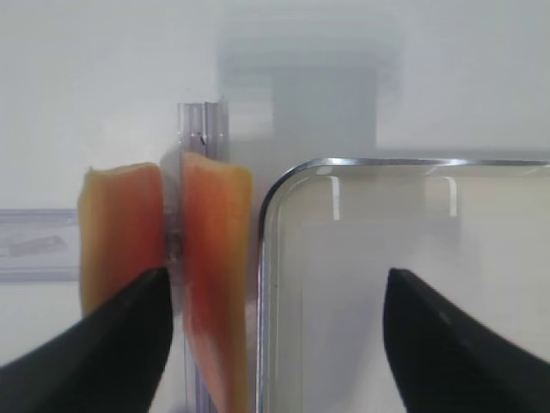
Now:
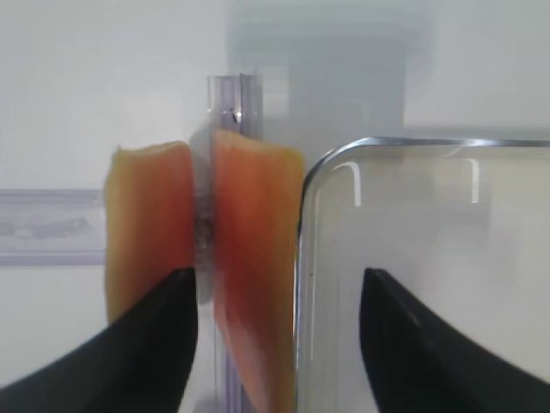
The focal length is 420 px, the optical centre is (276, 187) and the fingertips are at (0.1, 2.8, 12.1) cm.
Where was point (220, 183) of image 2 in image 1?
[187, 201]
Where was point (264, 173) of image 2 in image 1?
[224, 192]
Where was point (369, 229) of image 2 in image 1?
[335, 242]
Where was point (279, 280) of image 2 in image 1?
[236, 292]
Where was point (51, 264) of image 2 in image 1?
[27, 280]
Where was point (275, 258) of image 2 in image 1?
[233, 271]
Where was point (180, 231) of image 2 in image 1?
[148, 244]
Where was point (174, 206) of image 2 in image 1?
[142, 220]
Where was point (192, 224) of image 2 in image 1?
[162, 240]
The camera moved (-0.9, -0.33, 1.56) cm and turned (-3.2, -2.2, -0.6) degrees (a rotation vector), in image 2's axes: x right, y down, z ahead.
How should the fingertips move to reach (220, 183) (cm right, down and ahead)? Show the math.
In image 1: (187, 201)
Lens distortion: small
With the camera's turn undone = (187, 201) rotated by (3.2, 2.2, 0.6) degrees = (204, 177)
Parallax in x = 204 - 220 = -16 px
Pixels from centre = 204 - 276 = -72 px
Depth = (focal length · move right - pixels from centre · move ahead) / parallax = (420 · (-0.9) - (-72) · 1.56) / (-16) = (-378 - (-112.32)) / (-16) = -265.68 / (-16) = 16.6 cm
Right of the camera = (x - centre x) · depth / focal length = (220 - 276) · 16.6 / 420 = -2.2 cm
Down from the camera = (y - centre y) · depth / focal length = (183 - 187) · 16.6 / 420 = -0.2 cm
From the fingertips = (right, down, depth) - fingertips = (-2.2, -0.2, 16.6) - (0.1, 2.8, 12.1) = (-2.3, -3.0, 4.5) cm
If I closed now, would that point be between the fingertips? no
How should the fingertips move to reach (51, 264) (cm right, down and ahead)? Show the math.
In image 1: (27, 280)
Lens distortion: small
With the camera's turn undone = (27, 280) rotated by (3.2, 2.2, 0.6) degrees = (50, 252)
Parallax in y = 252 - 264 = -12 px
Pixels from centre = 252 - 187 = 65 px
Depth = (focal length · move down - pixels from centre · move ahead) / parallax = (420 · (-0.33) - 65 · 1.56) / (-12) = (-138.6 - 101.4) / (-12) = -240 / (-12) = 20.0 cm
Right of the camera = (x - centre x) · depth / focal length = (51 - 276) · 20.0 / 420 = -10.7 cm
Down from the camera = (y - centre y) · depth / focal length = (264 - 187) · 20.0 / 420 = 3.7 cm
From the fingertips = (right, down, depth) - fingertips = (-10.7, 3.7, 20.0) - (0.1, 2.8, 12.1) = (-10.8, 0.9, 7.9) cm
If I closed now, would that point be between the fingertips? no
